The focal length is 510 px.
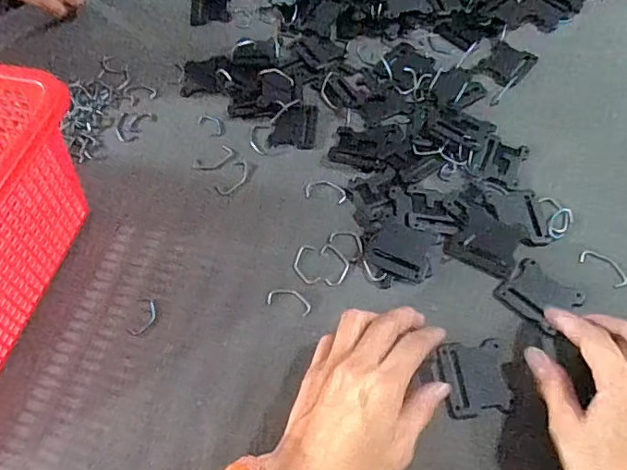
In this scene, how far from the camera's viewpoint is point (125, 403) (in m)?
0.360

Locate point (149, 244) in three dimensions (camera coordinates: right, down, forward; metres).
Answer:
(-0.137, 0.008, 0.429)

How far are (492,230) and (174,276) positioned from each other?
0.840 ft

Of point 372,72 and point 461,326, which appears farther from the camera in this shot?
point 372,72

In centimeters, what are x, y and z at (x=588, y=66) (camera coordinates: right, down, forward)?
(27.2, -16.6, 50.9)

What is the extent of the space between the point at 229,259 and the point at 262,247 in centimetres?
2.8

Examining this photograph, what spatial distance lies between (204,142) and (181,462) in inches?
11.12

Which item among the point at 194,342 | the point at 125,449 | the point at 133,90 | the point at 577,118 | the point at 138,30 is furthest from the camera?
the point at 138,30

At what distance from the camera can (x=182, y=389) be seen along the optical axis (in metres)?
0.361

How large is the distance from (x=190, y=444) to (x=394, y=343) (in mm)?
151

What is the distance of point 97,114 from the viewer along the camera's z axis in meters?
0.520

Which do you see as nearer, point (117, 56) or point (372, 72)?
point (372, 72)

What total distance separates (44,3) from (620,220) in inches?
24.72

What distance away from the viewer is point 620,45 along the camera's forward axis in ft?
1.718

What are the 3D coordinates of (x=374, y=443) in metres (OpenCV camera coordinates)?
(0.033, 0.114, 0.281)

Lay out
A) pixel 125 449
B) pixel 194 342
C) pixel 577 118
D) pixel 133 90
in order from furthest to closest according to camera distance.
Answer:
pixel 133 90 → pixel 577 118 → pixel 194 342 → pixel 125 449

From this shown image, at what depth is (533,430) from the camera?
12.99 inches

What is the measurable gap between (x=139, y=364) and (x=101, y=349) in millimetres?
33

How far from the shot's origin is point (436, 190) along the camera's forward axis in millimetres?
430

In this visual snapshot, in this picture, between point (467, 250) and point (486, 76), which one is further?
point (486, 76)

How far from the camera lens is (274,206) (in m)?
0.440

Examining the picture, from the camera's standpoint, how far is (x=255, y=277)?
0.403 meters

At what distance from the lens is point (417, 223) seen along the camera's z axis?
16.29 inches
